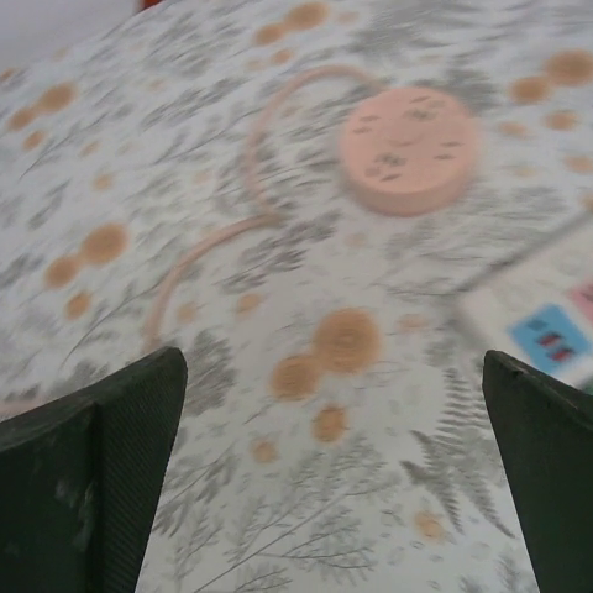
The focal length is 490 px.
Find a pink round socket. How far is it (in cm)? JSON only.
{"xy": [410, 136], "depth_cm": 35.2}
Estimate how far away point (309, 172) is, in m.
0.392
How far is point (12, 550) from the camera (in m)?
0.071
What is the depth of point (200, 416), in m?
0.323
